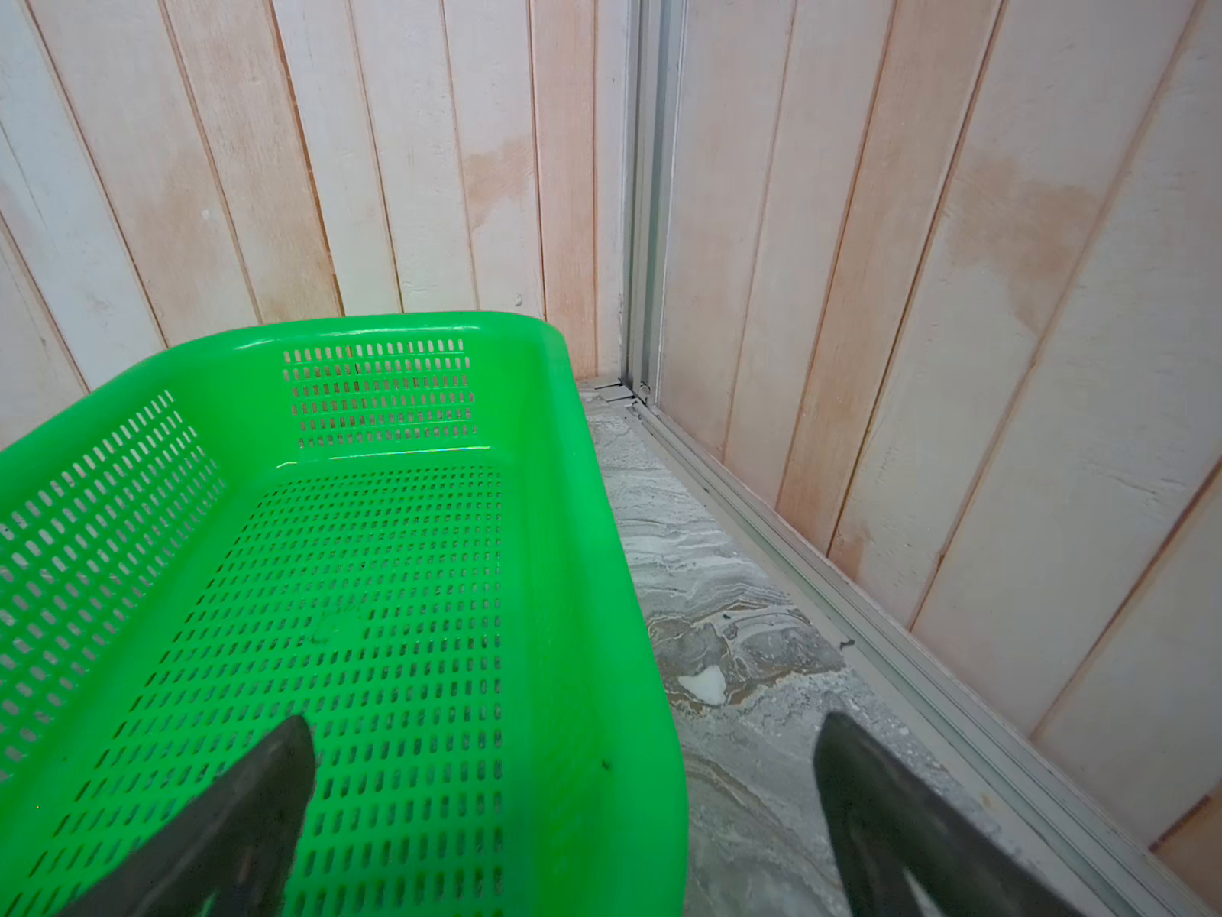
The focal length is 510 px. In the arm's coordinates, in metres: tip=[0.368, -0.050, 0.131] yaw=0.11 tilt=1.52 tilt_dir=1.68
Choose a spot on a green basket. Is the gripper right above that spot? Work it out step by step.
Green basket: at (311, 523)
Spot straight below the gripper: (581, 841)
Offset right in the picture: about -0.175 m
Offset up in the picture: about 0.210 m
Picture right, in the arm's axes = (cos(yaw), sin(yaw)) = (cos(0.11), sin(0.11)) = (0.994, 0.110)
Picture up, in the arm's axes = (-sin(yaw), cos(yaw)) = (-0.110, 0.994)
Move = offset right * picture right + offset up * picture up = -0.175 * (0.994, 0.110) + 0.210 * (-0.110, 0.994) = (-0.197, 0.189) m
Goal = tip + move = (0.368, -0.050) + (-0.197, 0.189) = (0.171, 0.139) m
Distance to move = sqrt((-0.197)^2 + 0.189^2) = 0.273 m
Lined up (within 0.02 m)? 0.273 >= 0.02, so no
